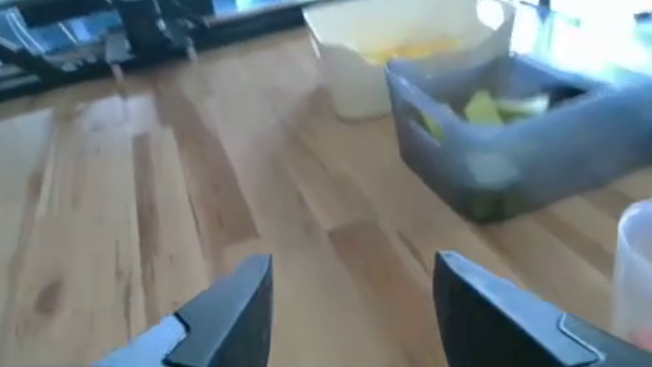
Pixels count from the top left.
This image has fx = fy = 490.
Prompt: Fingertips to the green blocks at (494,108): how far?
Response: 324 mm

